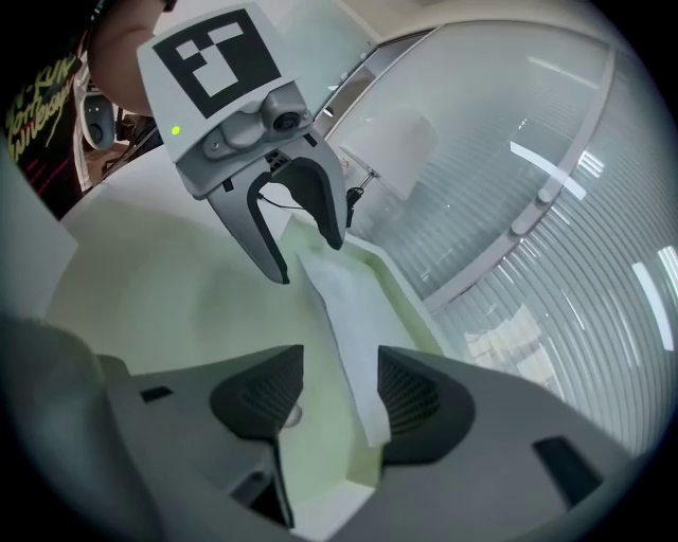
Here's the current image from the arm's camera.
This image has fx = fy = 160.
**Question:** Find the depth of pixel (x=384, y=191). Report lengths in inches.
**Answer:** Approximately 17.4 inches

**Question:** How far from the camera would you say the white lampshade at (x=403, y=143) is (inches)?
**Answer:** Approximately 9.0 inches

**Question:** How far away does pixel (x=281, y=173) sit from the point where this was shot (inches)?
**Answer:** Approximately 4.9 inches

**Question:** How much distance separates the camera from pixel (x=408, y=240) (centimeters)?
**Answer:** Approximately 36.9 centimeters

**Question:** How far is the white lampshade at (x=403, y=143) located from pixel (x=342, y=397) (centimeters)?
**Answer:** Approximately 37.6 centimeters

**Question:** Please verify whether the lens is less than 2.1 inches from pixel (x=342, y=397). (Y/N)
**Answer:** N

